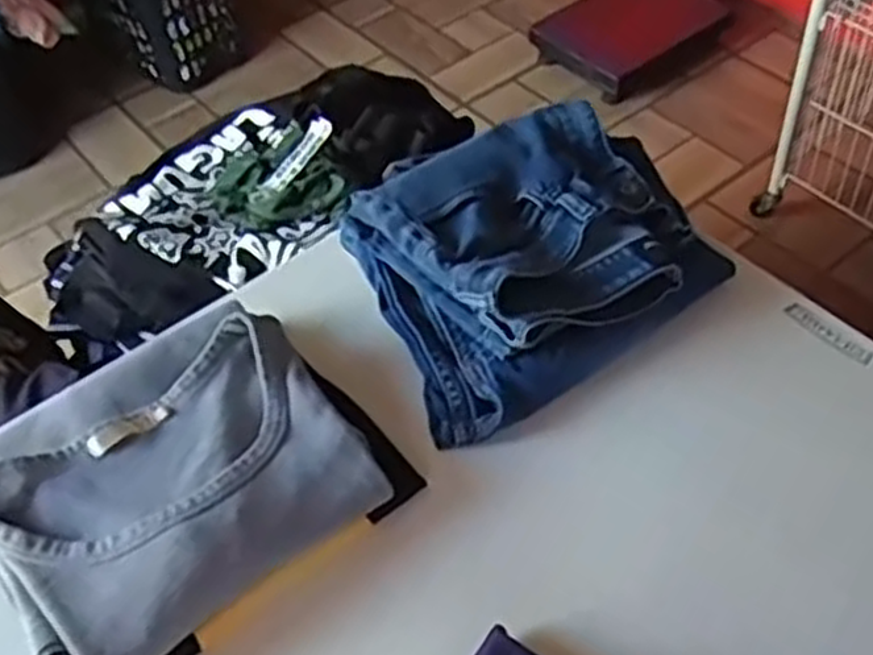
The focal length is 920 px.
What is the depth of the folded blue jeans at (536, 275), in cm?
72.9
